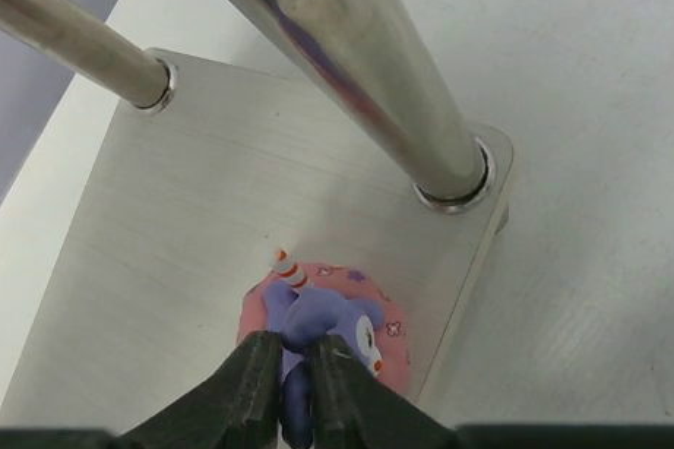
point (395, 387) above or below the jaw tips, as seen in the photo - below
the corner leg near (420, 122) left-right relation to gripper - right
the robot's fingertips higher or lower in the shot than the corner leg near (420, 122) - lower
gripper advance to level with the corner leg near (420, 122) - 41 millimetres
